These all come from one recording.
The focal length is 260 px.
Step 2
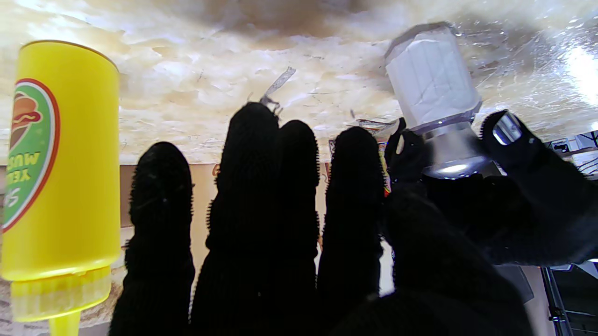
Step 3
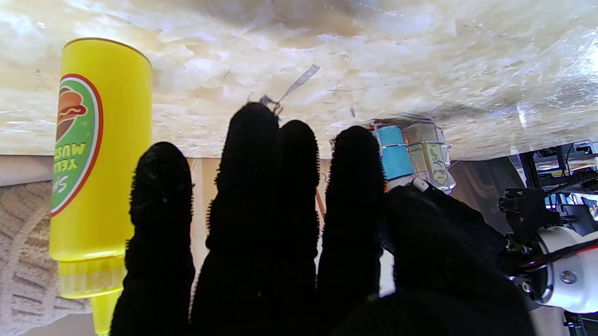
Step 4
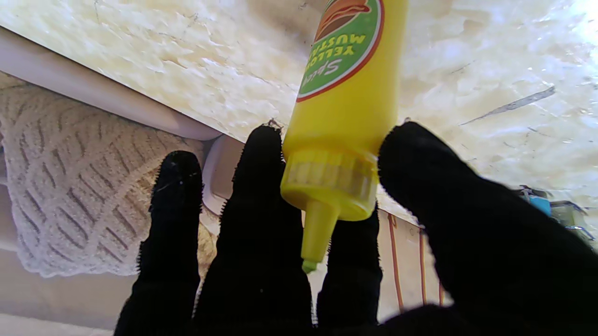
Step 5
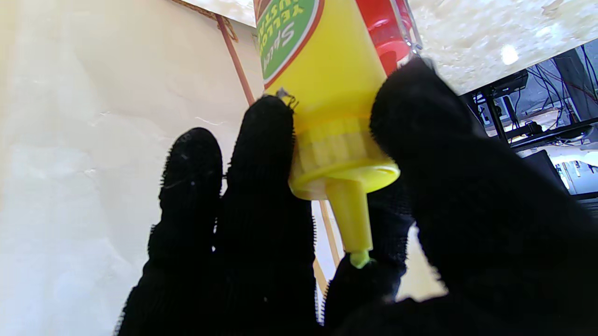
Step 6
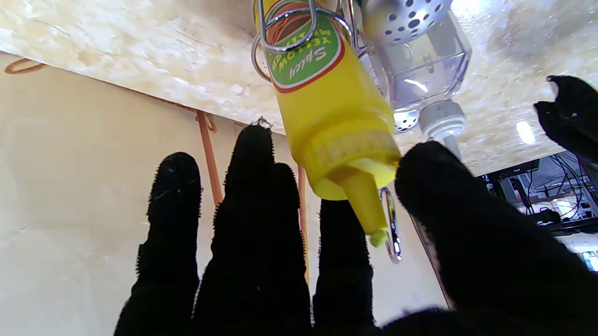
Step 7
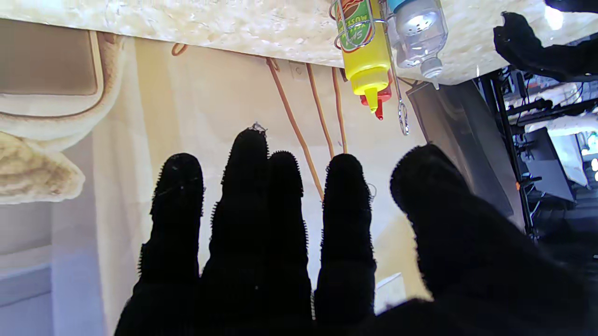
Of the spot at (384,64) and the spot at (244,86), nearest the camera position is the spot at (384,64).
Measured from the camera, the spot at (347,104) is 53.8 centimeters away.
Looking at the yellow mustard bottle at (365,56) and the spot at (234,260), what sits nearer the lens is the spot at (234,260).
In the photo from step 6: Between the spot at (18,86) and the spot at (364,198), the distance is 28.8 centimeters.
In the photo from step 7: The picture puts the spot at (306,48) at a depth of 44.2 centimeters.
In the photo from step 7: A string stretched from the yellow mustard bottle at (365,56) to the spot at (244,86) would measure 20.5 centimeters.
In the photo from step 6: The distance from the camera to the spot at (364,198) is 8.7 centimeters.
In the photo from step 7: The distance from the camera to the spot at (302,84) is 49.1 centimeters.
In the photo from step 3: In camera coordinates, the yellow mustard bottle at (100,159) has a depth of 12.9 centimeters.
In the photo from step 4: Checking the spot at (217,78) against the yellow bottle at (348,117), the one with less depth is the yellow bottle at (348,117).
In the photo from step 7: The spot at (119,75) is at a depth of 28.2 centimeters.
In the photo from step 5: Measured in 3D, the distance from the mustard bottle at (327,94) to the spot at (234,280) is 6.9 centimeters.
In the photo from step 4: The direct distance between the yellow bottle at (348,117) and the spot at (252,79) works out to 18.3 centimeters.
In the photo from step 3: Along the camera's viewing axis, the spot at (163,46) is 15.2 centimeters out.
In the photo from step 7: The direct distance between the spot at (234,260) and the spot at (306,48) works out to 43.9 centimeters.
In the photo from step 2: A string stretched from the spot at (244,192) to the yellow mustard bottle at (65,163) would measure 10.4 centimeters.
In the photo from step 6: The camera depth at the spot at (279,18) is 13.7 centimeters.
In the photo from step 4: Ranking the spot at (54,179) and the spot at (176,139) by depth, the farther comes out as the spot at (176,139).
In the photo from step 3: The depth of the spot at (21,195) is 29.7 centimeters.
